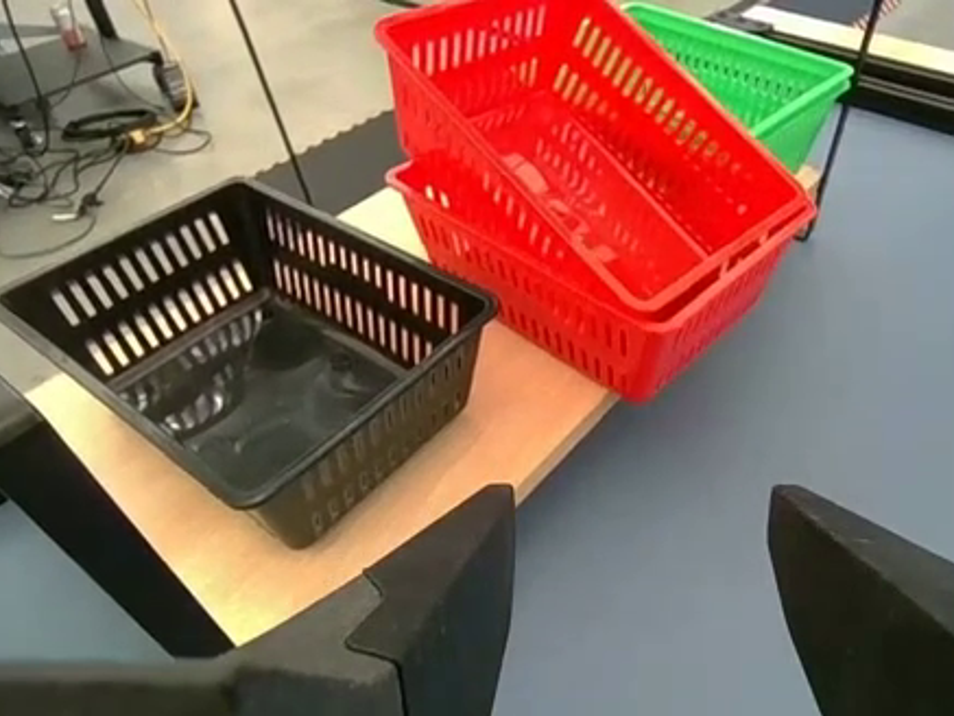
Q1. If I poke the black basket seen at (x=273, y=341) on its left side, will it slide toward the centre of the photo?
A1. yes

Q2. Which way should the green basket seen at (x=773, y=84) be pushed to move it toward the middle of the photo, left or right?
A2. left

